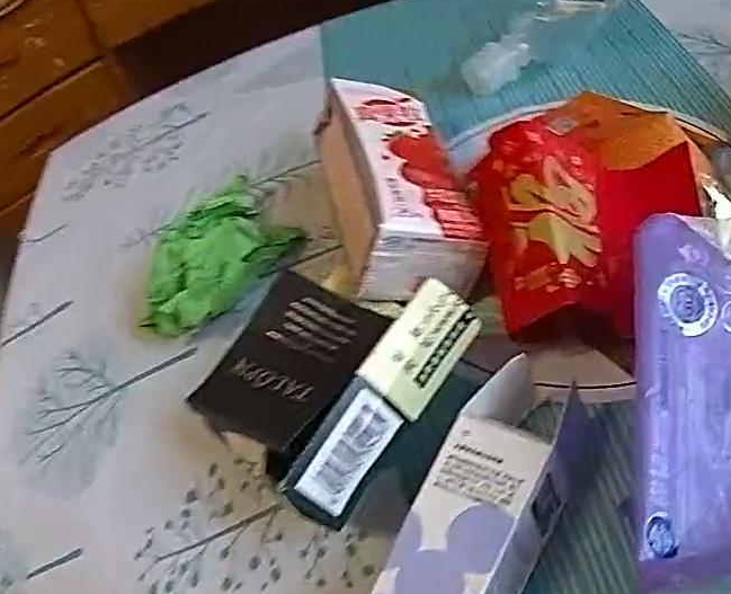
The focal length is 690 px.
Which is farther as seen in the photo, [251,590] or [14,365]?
[14,365]

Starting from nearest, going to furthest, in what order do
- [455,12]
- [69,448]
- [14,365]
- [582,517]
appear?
[582,517] → [69,448] → [14,365] → [455,12]

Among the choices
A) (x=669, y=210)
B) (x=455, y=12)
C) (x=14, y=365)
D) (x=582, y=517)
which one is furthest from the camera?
(x=455, y=12)

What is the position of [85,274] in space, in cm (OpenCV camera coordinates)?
(-17.8, -2.3, 41.3)

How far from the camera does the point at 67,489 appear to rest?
310mm

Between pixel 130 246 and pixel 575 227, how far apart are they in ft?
0.90

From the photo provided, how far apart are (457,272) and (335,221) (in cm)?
10.1

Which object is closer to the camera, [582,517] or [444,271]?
[582,517]

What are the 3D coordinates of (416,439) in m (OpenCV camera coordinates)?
(0.019, 0.054, 0.262)

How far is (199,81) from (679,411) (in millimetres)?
471

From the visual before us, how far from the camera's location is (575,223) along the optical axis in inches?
10.06

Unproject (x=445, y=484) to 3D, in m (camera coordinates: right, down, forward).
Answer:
(0.024, 0.057, 0.208)

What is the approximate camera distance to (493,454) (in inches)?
8.22

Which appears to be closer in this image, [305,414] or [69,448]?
[305,414]

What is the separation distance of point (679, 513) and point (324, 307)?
0.15 metres

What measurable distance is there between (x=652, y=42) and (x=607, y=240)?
22.3 cm

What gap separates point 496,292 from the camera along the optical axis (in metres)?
0.26

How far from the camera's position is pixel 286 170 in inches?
15.96

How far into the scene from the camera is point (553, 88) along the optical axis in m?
0.39

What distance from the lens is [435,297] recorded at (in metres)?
0.24

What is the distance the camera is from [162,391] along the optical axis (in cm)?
32.5

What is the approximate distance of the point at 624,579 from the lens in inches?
7.94

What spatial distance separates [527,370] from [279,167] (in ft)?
0.72
